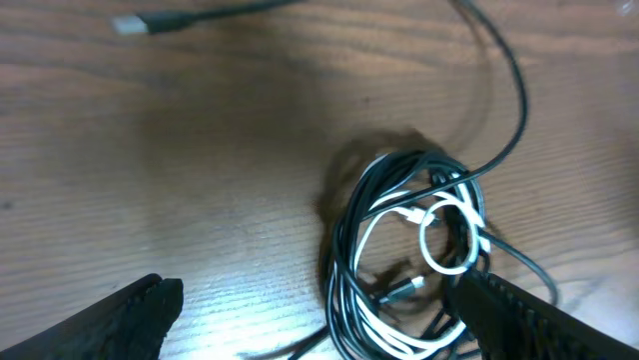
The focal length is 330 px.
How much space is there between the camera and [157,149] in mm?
173

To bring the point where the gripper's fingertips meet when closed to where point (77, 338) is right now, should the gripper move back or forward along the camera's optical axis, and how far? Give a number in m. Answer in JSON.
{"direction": "back", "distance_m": 0.032}

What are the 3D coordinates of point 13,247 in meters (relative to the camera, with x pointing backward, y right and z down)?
(-0.153, -0.147, 0.032)

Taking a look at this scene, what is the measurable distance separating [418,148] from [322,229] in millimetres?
86

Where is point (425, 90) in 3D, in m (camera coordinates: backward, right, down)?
(-0.223, 0.071, -0.062)

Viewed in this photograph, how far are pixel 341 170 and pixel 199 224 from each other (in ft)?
0.292

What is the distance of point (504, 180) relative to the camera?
23.9 centimetres

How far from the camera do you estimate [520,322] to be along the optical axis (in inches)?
2.99

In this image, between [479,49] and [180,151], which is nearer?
[180,151]

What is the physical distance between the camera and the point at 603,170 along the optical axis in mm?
271

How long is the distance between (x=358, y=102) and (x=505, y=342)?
0.516 feet

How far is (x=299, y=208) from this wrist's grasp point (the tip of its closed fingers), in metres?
0.101

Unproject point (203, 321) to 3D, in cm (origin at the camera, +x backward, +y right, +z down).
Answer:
(-17.5, -6.5, 7.7)

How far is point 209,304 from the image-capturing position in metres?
0.177

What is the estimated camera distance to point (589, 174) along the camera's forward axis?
266 mm

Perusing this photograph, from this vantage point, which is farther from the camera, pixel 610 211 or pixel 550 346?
pixel 610 211

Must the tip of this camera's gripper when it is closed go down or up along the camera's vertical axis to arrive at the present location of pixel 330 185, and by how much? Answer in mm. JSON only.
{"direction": "up", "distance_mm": 31}

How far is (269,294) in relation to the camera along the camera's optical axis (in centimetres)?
18.6

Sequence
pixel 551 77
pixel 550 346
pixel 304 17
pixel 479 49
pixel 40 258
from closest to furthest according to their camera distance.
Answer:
pixel 550 346, pixel 40 258, pixel 304 17, pixel 479 49, pixel 551 77

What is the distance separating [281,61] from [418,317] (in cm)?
18.6

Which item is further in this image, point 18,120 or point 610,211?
point 610,211

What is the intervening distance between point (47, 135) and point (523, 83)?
1.020 ft

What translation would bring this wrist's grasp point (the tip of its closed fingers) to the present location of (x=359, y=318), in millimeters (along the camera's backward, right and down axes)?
(-75, 21, 39)

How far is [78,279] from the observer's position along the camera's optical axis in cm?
16.0

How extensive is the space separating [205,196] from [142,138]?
4.5 centimetres

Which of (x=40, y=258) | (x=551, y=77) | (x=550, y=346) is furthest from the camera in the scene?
(x=551, y=77)

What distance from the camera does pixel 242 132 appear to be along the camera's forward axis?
186 millimetres
